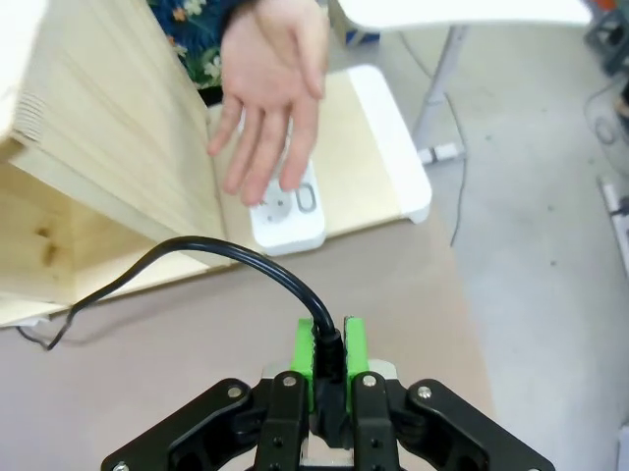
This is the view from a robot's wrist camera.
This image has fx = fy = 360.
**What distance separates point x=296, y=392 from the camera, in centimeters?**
9.6 centimeters

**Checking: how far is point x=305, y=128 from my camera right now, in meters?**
0.252 meters

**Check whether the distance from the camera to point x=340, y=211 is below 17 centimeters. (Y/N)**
N

